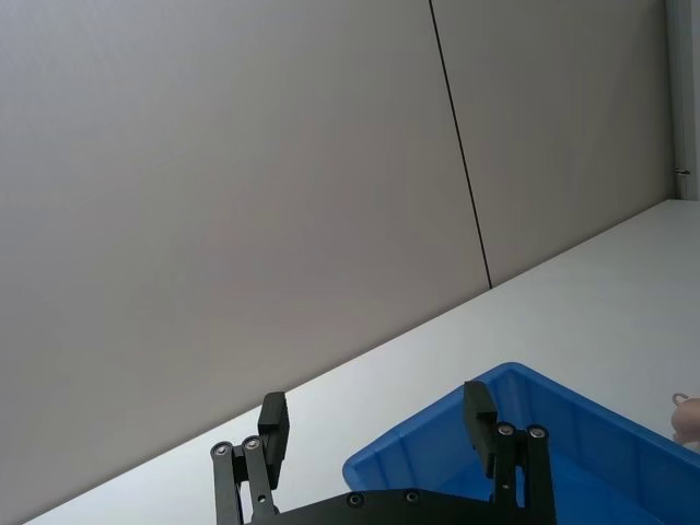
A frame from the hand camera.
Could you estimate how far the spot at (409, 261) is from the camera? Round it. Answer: Roughly 61 centimeters
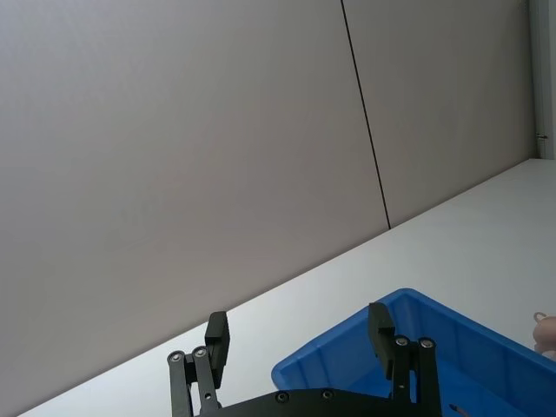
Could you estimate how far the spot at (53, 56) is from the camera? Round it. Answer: Roughly 42 centimeters
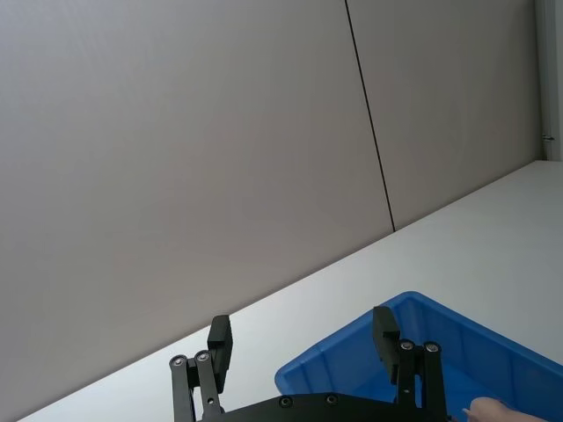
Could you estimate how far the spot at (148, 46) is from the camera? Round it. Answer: Roughly 46 centimeters
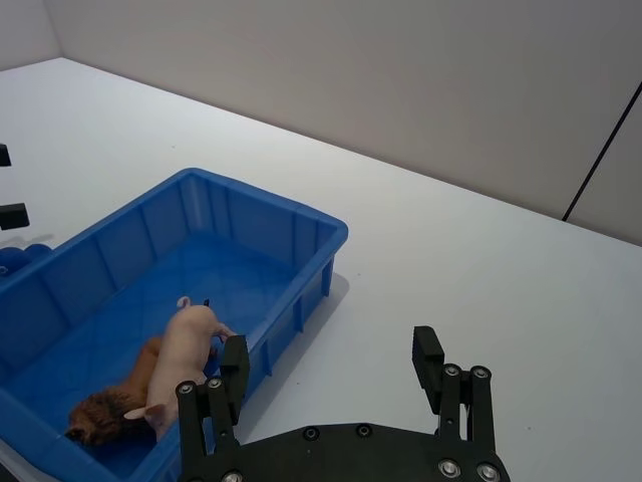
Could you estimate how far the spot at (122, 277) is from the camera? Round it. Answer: Roughly 35 centimeters
